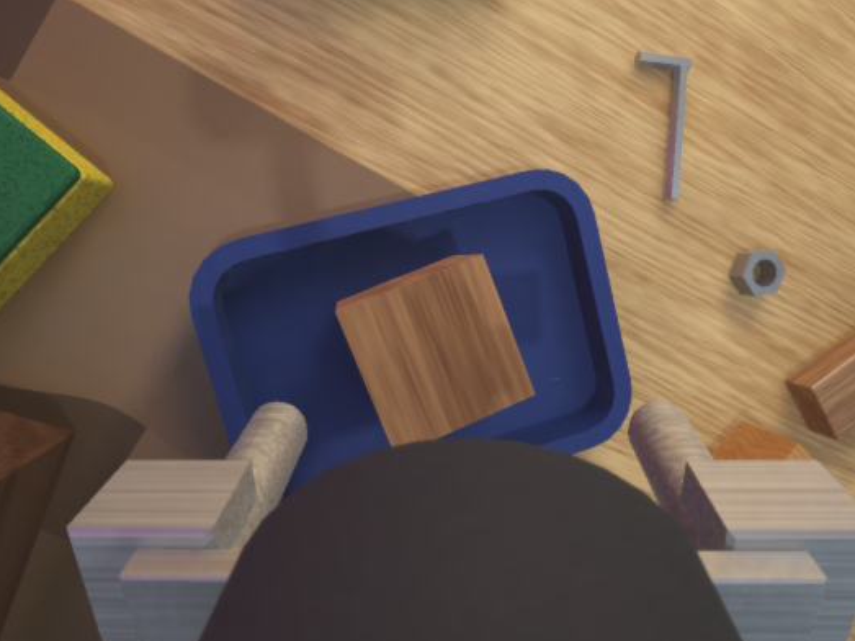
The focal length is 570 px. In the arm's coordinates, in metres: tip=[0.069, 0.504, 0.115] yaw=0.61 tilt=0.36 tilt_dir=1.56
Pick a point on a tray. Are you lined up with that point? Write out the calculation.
Tray: pixel (308, 355)
Where the gripper would land: (434, 383)
Error right in the picture ≈ -0.043 m
Error up in the picture ≈ 0.002 m
Picture right, in the arm's axes = (cos(yaw), sin(yaw)) = (cos(0.61), sin(0.61)) = (0.820, 0.573)
Picture up, in the arm's axes = (-sin(yaw), cos(yaw)) = (-0.573, 0.820)
Move = error right · picture right + error up · picture up = -0.043 · (0.820, 0.573) + 0.002 · (-0.573, 0.820) = (-0.036, -0.023) m
Goal = tip + move = (0.069, 0.504) + (-0.036, -0.023) = (0.033, 0.481) m
Distance to move = √((-0.036)² + (-0.023)²) = 0.043 m
Lined up (within 0.02 m)? 0.043 ≥ 0.02, so no
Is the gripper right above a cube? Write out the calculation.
Cube: pixel (435, 349)
Where the gripper would land: (434, 383)
Error right in the picture ≈ 0.000 m
Error up in the picture ≈ 0.011 m
Picture right, in the arm's axes = (cos(yaw), sin(yaw)) = (cos(0.61), sin(0.61)) = (0.820, 0.573)
Picture up, in the arm's axes = (-sin(yaw), cos(yaw)) = (-0.573, 0.820)
Move = error right · picture right + error up · picture up = 0.000 · (0.820, 0.573) + 0.011 · (-0.573, 0.820) = (-0.006, 0.009) m
Goal = tip + move = (0.069, 0.504) + (-0.006, 0.009) = (0.063, 0.513) m
Distance to move = √((-0.006)² + 0.009²) = 0.011 m
Lined up (within 0.02 m)? 0.011 < 0.02, so yes
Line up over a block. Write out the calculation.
Block: pixel (852, 376)
Where the gripper would land: (434, 383)
Error right in the picture ≈ 0.199 m
Error up in the picture ≈ -0.014 m
Picture right, in the arm's axes = (cos(yaw), sin(yaw)) = (cos(0.61), sin(0.61)) = (0.820, 0.573)
Picture up, in the arm's axes = (-sin(yaw), cos(yaw)) = (-0.573, 0.820)
Move = error right · picture right + error up · picture up = 0.199 · (0.820, 0.573) + (-0.014) · (-0.573, 0.820) = (0.171, 0.103) m
Goal = tip + move = (0.069, 0.504) + (0.171, 0.103) = (0.240, 0.607) m
Distance to move = √(0.171² + 0.103²) = 0.200 m
Already lined up (within 0.02 m)? 0.200 ≥ 0.02, so no
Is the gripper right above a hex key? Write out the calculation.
Hex key: pixel (675, 112)
Where the gripper would land: (434, 383)
Error right in the picture ≈ 0.115 m
Error up in the picture ≈ 0.103 m
Picture right, in the arm's axes = (cos(yaw), sin(yaw)) = (cos(0.61), sin(0.61)) = (0.820, 0.573)
Picture up, in the arm's axes = (-sin(yaw), cos(yaw)) = (-0.573, 0.820)
Move = error right · picture right + error up · picture up = 0.115 · (0.820, 0.573) + 0.103 · (-0.573, 0.820) = (0.035, 0.150) m
Goal = tip + move = (0.069, 0.504) + (0.035, 0.150) = (0.104, 0.654) m
Distance to move = √(0.035² + 0.150²) = 0.154 m
Lined up (within 0.02 m)? 0.154 ≥ 0.02, so no
